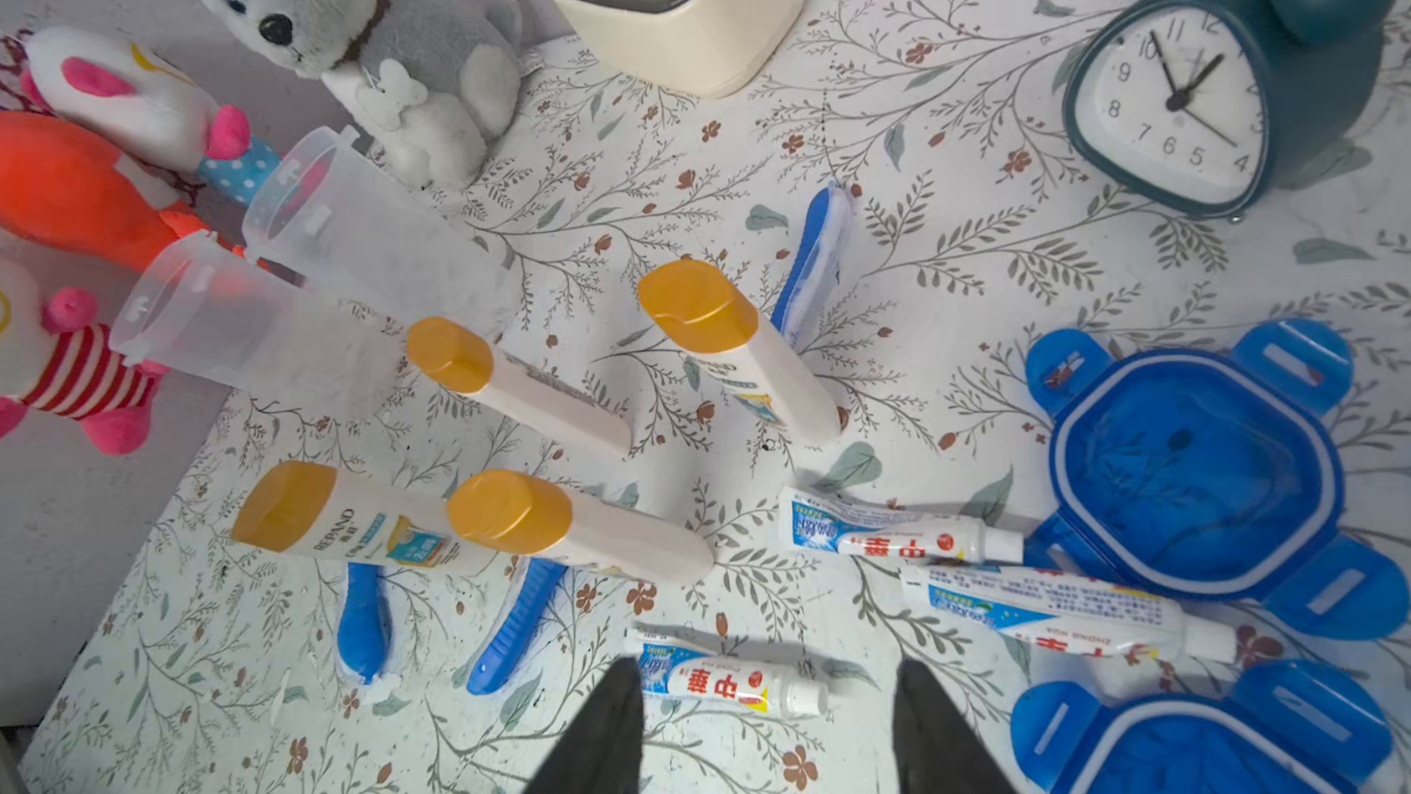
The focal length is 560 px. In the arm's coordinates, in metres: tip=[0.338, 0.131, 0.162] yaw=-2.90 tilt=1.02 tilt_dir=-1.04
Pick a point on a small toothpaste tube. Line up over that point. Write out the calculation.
Small toothpaste tube: at (726, 683)
Spot straight below the gripper: (935, 699)
Gap right in the image: about -0.080 m
Gap up in the image: about 0.004 m
Image right, in the arm's axes = (cos(yaw), sin(yaw)) = (cos(-2.90), sin(-2.90)) = (-0.971, -0.239)
Image up, in the arm's axes = (-sin(yaw), cos(yaw)) = (0.239, -0.971)
Move = gap right * image right + gap up * image up = -0.080 * (-0.971, -0.239) + 0.004 * (0.239, -0.971) = (0.079, 0.015) m
New position = tip + move = (0.338, 0.131) + (0.079, 0.015) = (0.417, 0.146) m
Length of the move = sqrt(0.079^2 + 0.015^2) = 0.080 m
Lined up before moving (within 0.02 m)? 0.080 >= 0.02, so no
